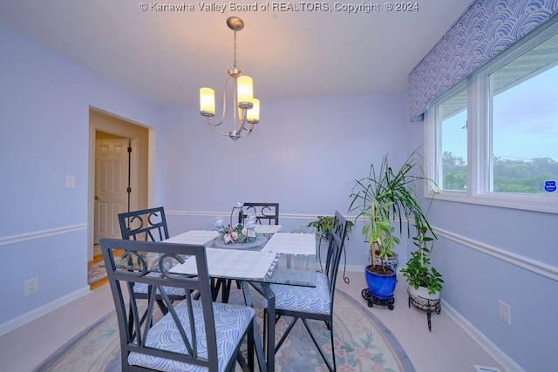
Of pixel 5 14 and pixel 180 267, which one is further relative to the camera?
pixel 5 14

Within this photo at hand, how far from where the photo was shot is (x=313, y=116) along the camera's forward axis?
2.91 metres

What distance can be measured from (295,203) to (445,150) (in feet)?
5.90

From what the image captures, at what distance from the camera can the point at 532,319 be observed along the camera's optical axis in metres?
1.17

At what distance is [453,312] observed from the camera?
1.78 m

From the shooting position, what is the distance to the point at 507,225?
1325 millimetres

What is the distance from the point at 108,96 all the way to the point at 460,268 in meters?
4.00

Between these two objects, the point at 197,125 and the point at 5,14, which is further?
the point at 197,125

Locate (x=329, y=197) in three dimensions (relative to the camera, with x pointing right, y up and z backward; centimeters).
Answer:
(70, -16, -288)

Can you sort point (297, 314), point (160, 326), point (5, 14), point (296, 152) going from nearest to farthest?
point (160, 326) < point (297, 314) < point (5, 14) < point (296, 152)

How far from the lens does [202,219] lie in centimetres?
320

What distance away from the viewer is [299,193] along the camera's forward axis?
2949mm

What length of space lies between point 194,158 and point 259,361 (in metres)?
2.80

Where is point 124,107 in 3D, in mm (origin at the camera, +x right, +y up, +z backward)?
(-1977, 1003, -2641)

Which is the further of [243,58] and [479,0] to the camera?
[243,58]

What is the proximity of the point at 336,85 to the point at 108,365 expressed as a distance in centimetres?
324

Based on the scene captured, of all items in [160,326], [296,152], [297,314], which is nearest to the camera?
[160,326]

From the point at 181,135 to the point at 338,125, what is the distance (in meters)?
2.39

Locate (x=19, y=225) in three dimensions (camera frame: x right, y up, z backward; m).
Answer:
(-2.15, -0.33, -1.71)

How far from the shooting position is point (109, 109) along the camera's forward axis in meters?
2.46

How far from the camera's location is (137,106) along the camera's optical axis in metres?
2.84

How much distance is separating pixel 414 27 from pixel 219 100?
2.41 metres

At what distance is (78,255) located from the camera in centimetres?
213
